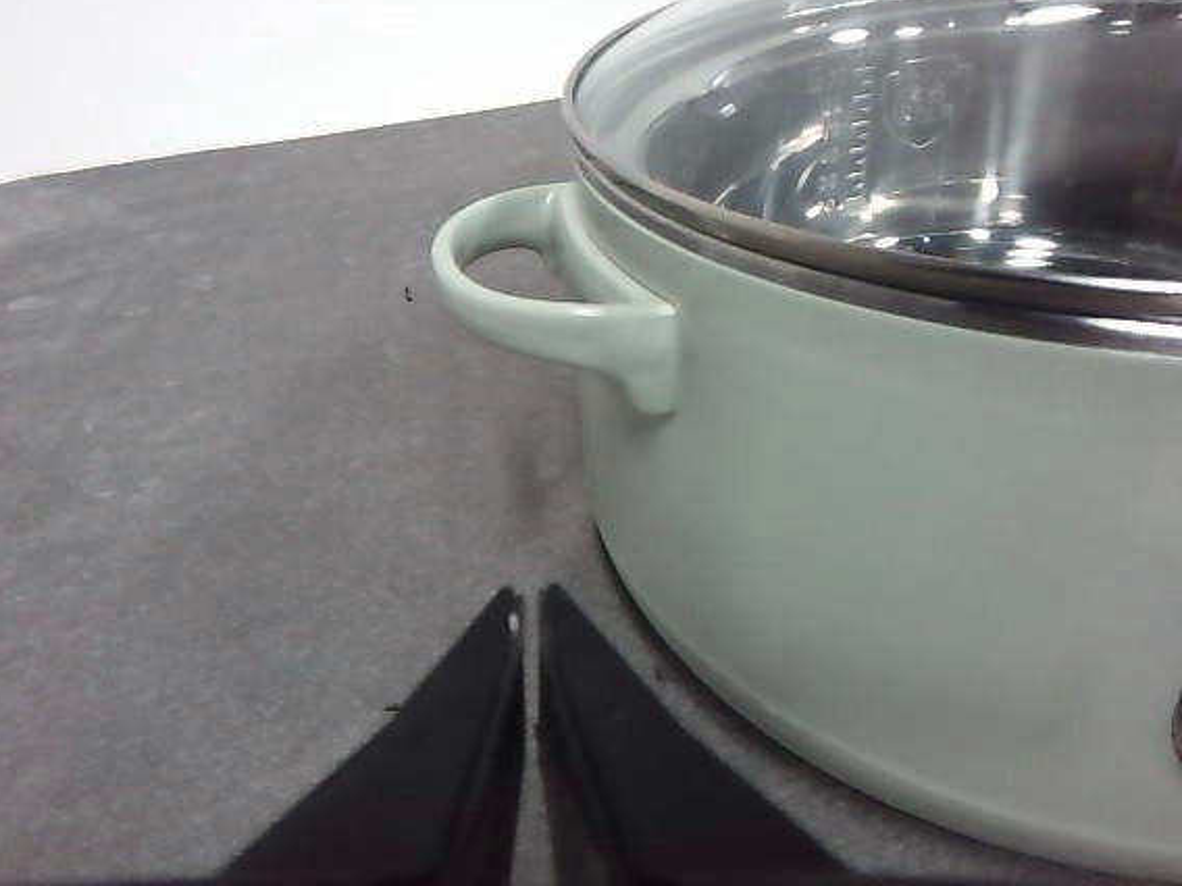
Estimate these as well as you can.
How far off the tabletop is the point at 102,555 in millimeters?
0
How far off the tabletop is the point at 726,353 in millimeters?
122
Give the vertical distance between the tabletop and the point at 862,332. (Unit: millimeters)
134
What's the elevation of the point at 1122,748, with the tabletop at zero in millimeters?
66
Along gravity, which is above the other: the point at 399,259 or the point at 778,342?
point at 778,342
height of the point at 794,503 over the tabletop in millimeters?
95
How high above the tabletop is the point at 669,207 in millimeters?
144
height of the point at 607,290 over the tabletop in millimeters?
124
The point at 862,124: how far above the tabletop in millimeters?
100
